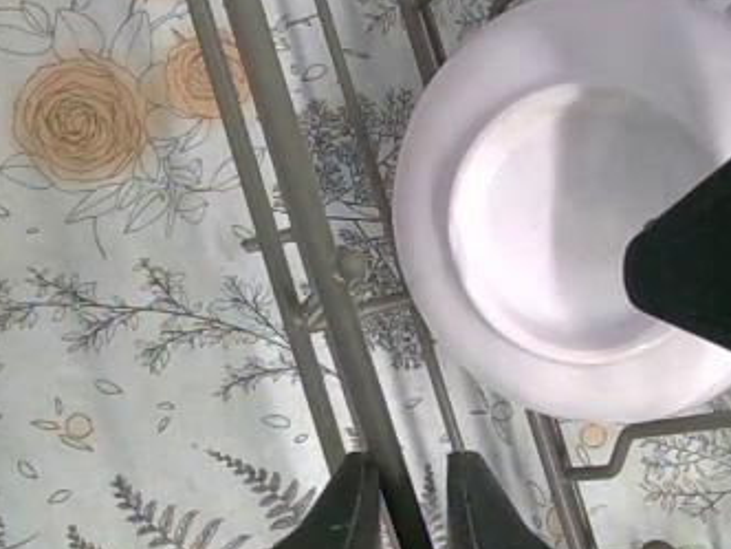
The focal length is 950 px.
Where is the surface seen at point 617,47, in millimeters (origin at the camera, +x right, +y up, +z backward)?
(53, 47, -197)

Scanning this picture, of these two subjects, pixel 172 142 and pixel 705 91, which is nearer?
pixel 705 91

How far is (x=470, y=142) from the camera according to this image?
0.204m

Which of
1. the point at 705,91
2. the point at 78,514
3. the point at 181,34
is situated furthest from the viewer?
the point at 181,34

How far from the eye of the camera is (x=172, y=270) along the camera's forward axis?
0.297 m

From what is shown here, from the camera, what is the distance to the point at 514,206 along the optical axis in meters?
0.200

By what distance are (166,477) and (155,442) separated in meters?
0.011

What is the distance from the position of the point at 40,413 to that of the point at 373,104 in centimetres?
14.1

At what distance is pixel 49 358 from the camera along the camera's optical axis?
0.948ft

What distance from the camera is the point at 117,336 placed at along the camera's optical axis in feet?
0.959

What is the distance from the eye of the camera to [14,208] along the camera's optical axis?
11.54 inches

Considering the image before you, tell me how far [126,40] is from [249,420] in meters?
0.123

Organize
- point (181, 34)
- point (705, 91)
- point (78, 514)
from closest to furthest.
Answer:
point (705, 91) → point (78, 514) → point (181, 34)

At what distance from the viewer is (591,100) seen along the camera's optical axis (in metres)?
0.196

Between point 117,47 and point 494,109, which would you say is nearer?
point 494,109

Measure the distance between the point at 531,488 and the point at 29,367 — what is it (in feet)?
0.526

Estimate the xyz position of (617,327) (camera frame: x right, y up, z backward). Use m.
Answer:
(0.053, -0.011, -0.194)

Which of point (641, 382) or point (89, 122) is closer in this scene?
point (641, 382)

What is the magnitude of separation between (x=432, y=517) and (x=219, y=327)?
90 mm

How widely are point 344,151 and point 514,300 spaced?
0.409 ft

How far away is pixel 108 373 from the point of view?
29.1 cm

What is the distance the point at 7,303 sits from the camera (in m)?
0.289

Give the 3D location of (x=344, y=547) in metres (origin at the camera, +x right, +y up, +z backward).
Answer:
(-0.002, -0.029, -0.098)
